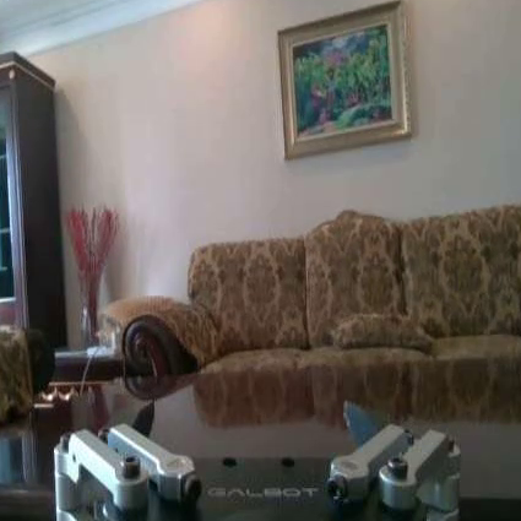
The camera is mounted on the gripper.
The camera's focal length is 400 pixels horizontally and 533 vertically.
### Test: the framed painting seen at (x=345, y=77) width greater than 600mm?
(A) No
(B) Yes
B

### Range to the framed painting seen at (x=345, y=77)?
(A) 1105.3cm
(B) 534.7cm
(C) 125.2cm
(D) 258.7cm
D

